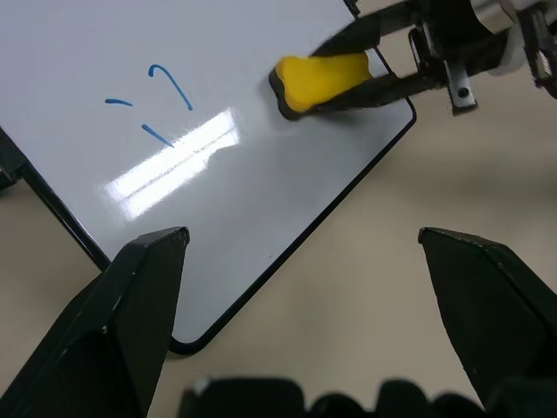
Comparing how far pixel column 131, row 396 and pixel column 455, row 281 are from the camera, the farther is pixel column 455, row 281.
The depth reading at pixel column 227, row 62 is 21.3 centimetres.
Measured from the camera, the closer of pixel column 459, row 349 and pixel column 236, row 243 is pixel column 459, row 349.
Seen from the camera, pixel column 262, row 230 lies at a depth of 19.8 centimetres.
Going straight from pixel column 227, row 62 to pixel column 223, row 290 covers 13.6 centimetres.
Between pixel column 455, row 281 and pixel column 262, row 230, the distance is 12.4 centimetres.
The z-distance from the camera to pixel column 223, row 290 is 17.7 centimetres.
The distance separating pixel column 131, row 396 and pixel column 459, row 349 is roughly 7.2 centimetres.
